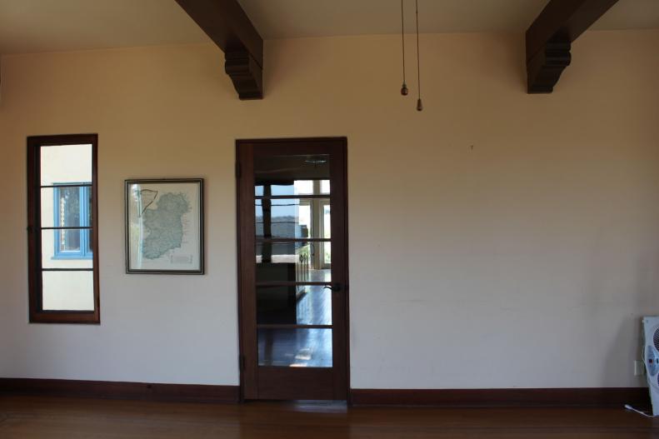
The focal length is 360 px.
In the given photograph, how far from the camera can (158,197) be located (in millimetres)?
2920

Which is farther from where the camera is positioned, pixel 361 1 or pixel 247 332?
pixel 247 332

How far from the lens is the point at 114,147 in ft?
9.78

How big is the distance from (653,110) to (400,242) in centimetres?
218

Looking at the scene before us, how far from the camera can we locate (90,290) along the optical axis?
3041mm

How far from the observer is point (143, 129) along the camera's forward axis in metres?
2.96

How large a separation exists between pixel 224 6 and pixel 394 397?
3.00 metres

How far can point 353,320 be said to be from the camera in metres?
2.83

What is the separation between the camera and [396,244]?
2.81 meters

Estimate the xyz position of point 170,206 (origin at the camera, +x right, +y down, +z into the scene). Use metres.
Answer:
(-1.30, -0.11, 2.91)

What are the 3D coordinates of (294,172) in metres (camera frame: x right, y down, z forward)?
(-0.29, -0.39, 2.91)

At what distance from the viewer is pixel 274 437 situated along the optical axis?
244cm

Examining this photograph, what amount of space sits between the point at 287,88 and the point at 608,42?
98.8 inches

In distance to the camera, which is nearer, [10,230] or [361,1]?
[361,1]

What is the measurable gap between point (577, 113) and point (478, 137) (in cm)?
77

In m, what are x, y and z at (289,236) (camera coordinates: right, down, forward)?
(-0.33, 0.14, 2.91)

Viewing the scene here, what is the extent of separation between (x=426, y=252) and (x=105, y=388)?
2894 mm

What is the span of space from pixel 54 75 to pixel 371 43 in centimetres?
269

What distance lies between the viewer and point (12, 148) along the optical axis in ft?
10.0

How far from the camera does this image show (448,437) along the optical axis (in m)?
2.40
